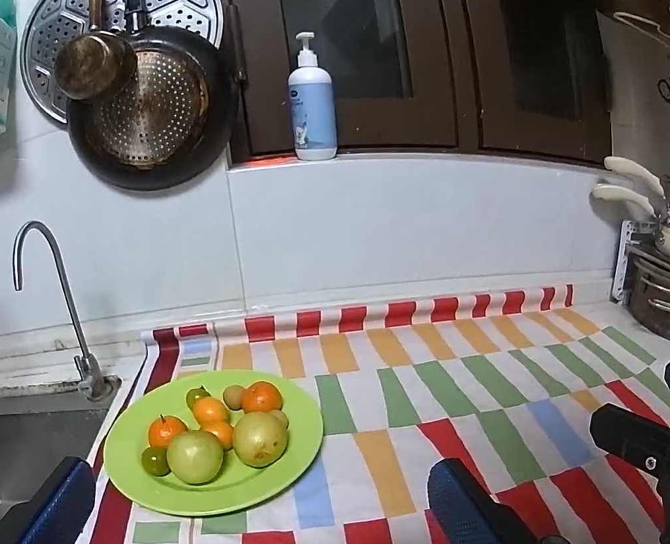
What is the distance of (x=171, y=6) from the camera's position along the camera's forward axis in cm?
43.0

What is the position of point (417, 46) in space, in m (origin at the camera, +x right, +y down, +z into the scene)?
(0.147, -0.370, 0.583)

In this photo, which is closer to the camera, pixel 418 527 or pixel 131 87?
pixel 418 527

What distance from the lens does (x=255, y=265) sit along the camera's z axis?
56.7 cm

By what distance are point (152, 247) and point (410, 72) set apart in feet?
1.58

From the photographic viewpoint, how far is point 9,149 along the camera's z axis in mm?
433

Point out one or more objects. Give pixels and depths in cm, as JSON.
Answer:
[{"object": "green plate", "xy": [300, 463], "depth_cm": 31.7}, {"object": "soap bottle", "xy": [312, 101], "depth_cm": 52.1}]

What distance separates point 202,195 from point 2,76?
1.148ft

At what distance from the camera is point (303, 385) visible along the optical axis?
1.524 feet

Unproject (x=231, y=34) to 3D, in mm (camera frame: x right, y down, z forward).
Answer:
(-130, -355, 510)

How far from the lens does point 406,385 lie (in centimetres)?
46.0

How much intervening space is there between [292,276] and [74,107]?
15.14 inches

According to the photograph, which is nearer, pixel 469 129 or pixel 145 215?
pixel 145 215

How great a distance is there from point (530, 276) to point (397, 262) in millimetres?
259

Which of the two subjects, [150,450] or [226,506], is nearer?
[226,506]

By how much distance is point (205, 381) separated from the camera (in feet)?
1.47

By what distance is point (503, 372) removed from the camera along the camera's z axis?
1.564 feet

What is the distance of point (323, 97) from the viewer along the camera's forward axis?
523mm
